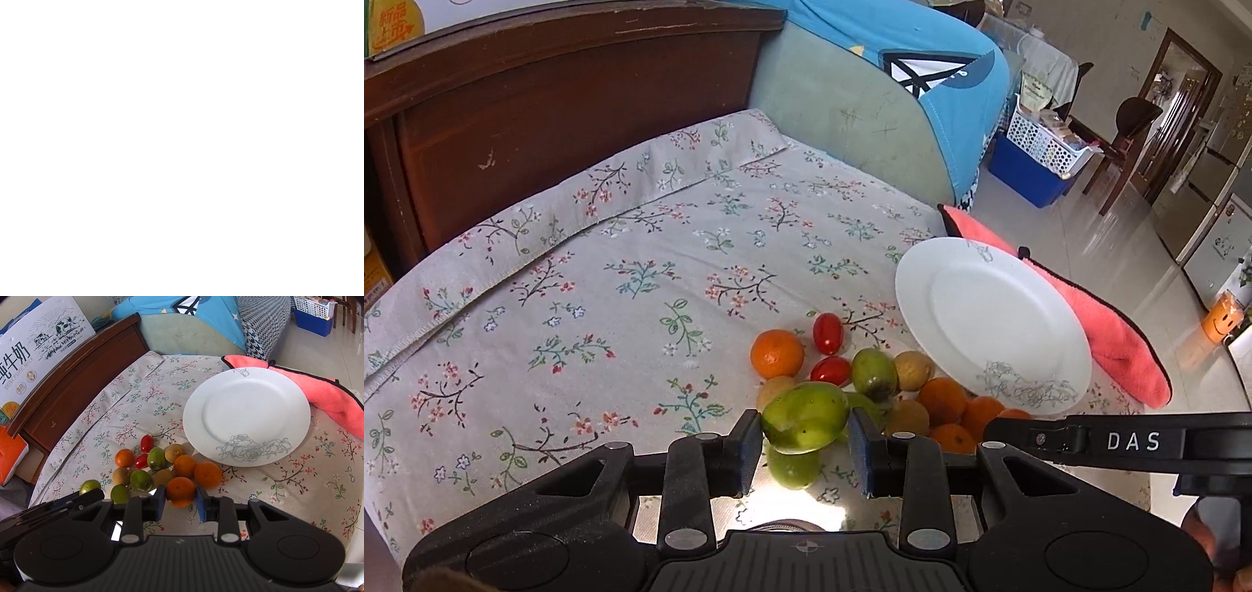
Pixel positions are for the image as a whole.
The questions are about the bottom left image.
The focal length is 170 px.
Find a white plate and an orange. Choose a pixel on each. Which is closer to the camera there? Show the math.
White plate: pixel (248, 405), depth ≈ 24.9 cm
Orange: pixel (181, 494), depth ≈ 13.0 cm
Compare the depths: 13.0 < 24.9
Closer: orange
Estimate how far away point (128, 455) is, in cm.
25.7
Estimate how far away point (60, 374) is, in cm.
29.5
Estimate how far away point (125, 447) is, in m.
0.300
